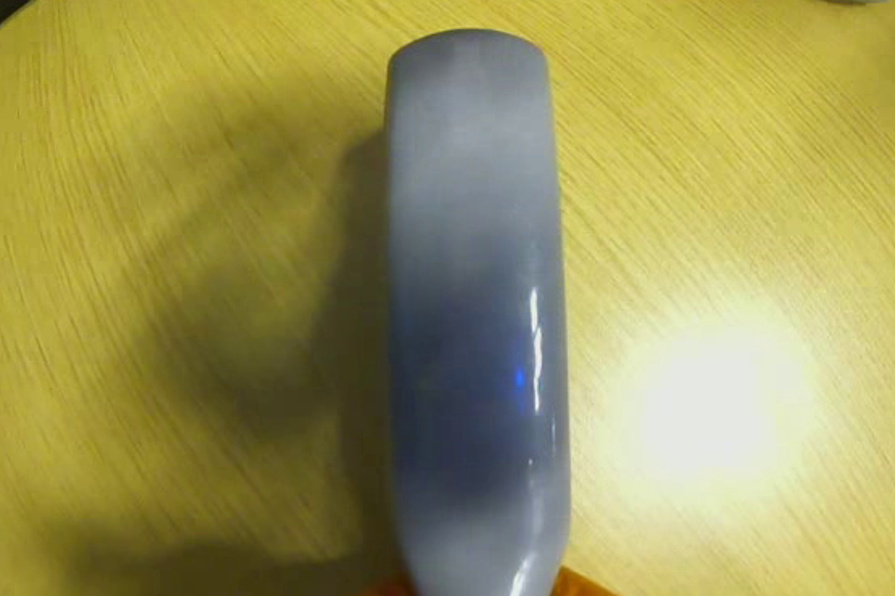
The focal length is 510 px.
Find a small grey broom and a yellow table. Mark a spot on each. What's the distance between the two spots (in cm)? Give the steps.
Small grey broom: at (476, 292), depth ≈ 9.4 cm
Yellow table: at (137, 227), depth ≈ 13.1 cm
Offset across the image ≈ 11.1 cm
Depth offset = 13.1 - 9.4 = 3.7 cm
Straight-line distance = √(offset across the image² + depth offset²) = √(11.1² + 3.7²) = 11.7 cm
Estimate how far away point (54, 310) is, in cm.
12.7
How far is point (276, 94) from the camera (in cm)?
13.9
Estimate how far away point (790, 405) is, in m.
0.142
